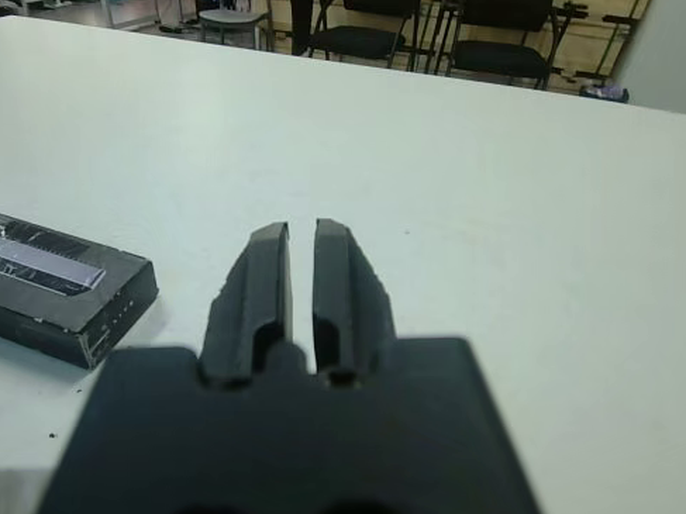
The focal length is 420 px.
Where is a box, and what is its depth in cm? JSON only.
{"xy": [24, 283], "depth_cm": 19.9}
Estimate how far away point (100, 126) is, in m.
0.423
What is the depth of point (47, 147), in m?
0.379
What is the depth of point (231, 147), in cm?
39.9
